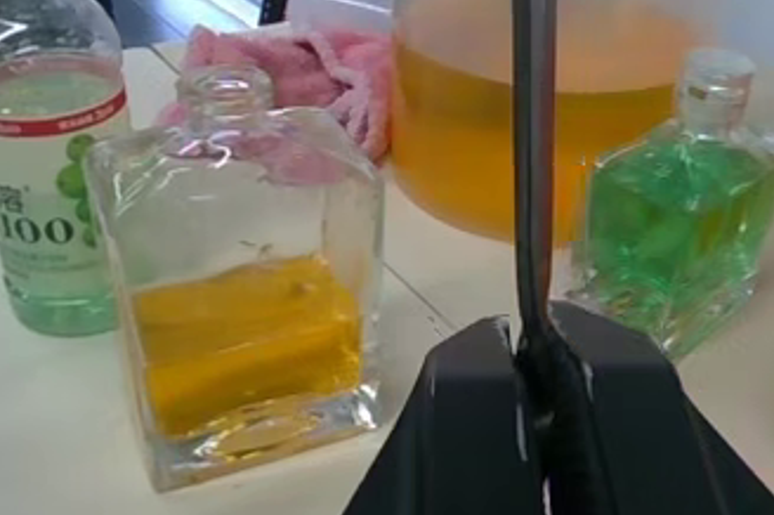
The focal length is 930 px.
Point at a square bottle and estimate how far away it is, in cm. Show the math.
Pixel: (241, 294)
Opposite edges: (212, 68), (290, 455)
Apparent size = √((290 - 212)² + (455 - 68)²) = 395 px
Physical size ≈ 14.8 cm
Distance = focal length × physical size / apparent size = 930 × 14.8 / 395 = 34.8 cm
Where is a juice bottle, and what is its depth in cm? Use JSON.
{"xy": [29, 187], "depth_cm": 37.0}
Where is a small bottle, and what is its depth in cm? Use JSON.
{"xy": [685, 211], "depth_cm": 38.5}
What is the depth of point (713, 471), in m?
0.07
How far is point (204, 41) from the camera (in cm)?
60.4
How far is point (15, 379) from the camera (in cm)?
38.0
